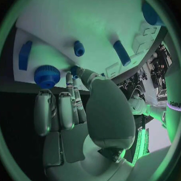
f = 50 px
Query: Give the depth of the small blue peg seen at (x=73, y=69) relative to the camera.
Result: 11.1 centimetres.
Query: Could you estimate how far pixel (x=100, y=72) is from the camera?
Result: 19.9 centimetres.
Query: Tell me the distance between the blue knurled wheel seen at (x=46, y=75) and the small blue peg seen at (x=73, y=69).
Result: 5.8 centimetres.
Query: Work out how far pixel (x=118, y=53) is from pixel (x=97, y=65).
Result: 7.1 centimetres.
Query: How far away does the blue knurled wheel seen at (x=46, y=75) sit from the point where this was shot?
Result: 8.0 centimetres.
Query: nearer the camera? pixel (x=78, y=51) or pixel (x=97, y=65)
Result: Pixel (x=78, y=51).
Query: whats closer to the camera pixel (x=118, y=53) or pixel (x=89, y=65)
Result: Pixel (x=118, y=53).
